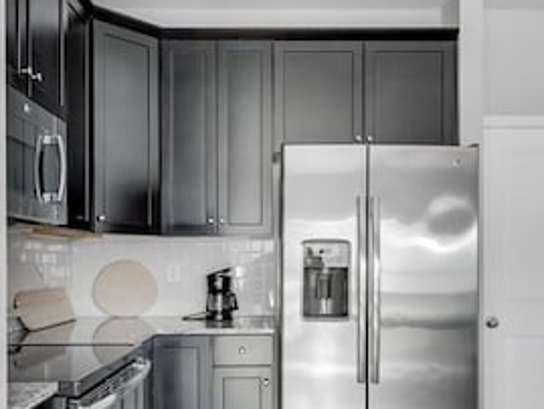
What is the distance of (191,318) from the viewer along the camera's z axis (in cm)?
364

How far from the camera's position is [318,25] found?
394 centimetres

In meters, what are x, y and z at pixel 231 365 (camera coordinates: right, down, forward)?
(-0.20, 0.80, 3.26)

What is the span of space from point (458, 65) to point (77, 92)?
1939 mm

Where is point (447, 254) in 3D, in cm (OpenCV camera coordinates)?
(78, 22, 296)

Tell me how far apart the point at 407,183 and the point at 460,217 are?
28 cm

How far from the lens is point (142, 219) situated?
3.56 m

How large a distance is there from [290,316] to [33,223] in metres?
1.23

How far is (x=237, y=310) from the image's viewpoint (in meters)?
3.88

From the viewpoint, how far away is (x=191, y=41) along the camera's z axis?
373 cm

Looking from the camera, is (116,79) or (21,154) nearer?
(21,154)

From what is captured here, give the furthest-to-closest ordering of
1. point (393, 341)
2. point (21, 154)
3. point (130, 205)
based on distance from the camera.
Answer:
point (130, 205) → point (393, 341) → point (21, 154)

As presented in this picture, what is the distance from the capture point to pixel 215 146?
146 inches

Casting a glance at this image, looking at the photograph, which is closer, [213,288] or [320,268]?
[320,268]

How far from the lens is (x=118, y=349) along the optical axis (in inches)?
97.3

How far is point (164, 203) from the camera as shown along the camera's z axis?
12.0 ft

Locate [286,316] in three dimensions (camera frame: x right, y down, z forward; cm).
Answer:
(6, 50, 295)

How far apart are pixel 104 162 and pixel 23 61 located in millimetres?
1454

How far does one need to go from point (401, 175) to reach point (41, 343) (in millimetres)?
1693

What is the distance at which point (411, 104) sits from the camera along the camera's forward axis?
3.65 m

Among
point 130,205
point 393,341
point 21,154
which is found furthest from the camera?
point 130,205

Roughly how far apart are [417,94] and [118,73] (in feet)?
5.12

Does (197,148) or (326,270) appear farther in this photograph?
(197,148)
